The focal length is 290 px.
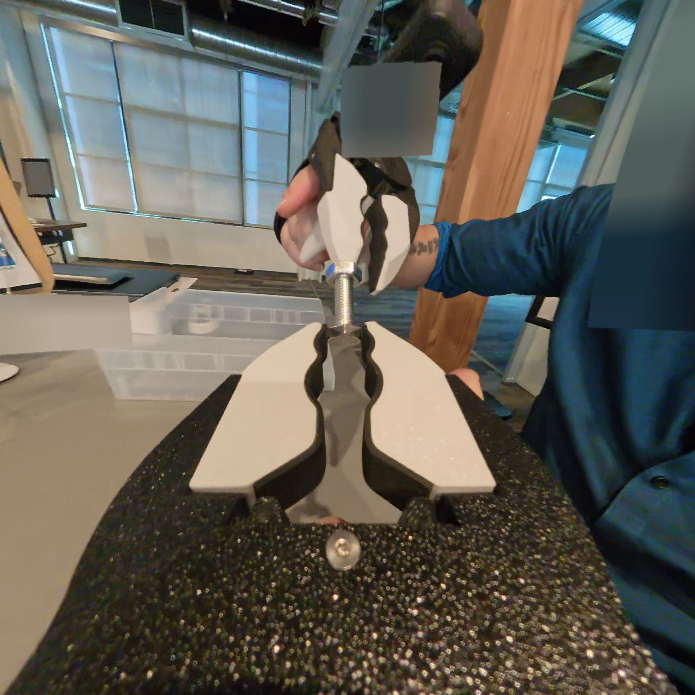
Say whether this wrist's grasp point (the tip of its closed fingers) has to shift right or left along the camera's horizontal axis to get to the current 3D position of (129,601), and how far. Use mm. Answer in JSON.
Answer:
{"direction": "left", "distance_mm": 32}

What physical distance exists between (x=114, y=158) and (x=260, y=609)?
19.310 feet

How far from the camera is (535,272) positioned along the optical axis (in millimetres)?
394

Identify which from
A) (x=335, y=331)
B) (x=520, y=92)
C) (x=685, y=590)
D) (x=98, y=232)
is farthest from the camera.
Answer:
(x=98, y=232)

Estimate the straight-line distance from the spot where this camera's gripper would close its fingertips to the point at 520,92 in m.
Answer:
0.952

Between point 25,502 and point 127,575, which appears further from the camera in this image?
point 25,502

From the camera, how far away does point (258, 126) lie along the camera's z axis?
4260 millimetres

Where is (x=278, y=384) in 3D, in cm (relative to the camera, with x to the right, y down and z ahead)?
(-2.1, 1.1, 9.0)

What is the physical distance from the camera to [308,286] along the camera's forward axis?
15.067 ft

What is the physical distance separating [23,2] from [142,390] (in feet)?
17.432

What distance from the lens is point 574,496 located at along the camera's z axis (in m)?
0.312

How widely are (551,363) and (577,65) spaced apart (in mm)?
5059

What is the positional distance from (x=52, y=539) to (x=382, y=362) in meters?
0.302

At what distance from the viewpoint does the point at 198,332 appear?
54.5 centimetres

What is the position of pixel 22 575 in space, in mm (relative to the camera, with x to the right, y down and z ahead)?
(-223, 157, 201)

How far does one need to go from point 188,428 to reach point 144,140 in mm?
5725

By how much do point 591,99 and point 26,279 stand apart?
597.5 cm

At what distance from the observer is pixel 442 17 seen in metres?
0.161

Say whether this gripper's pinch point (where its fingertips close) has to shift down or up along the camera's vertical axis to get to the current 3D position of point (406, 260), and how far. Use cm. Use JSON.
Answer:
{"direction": "up", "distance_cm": 12.1}

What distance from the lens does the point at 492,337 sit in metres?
3.253

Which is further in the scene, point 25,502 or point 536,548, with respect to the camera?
point 25,502

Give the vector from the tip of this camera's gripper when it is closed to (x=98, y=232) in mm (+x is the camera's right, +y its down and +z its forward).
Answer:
(-3719, -1700, 4209)

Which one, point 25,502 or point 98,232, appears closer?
point 25,502

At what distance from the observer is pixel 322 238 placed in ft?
0.585

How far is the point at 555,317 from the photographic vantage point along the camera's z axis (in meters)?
0.370

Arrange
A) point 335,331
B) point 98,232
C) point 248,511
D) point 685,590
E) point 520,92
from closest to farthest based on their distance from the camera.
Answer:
point 248,511 < point 335,331 < point 685,590 < point 520,92 < point 98,232

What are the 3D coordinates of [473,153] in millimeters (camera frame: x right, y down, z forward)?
(335, -516, 774)
